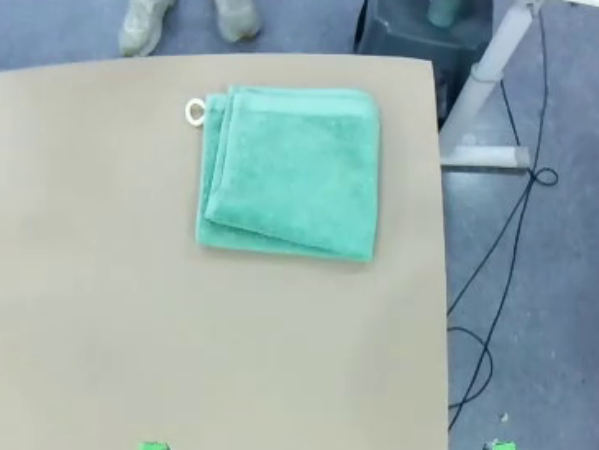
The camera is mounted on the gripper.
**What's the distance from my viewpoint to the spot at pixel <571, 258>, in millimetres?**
1517 mm.

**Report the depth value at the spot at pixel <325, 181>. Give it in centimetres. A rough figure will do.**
60 cm.

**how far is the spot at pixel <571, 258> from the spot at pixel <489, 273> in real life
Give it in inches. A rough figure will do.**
10 in.

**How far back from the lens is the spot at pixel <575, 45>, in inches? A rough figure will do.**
67 in.

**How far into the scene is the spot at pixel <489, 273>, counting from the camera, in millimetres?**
1505 mm.

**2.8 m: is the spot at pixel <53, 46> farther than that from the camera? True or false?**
False.

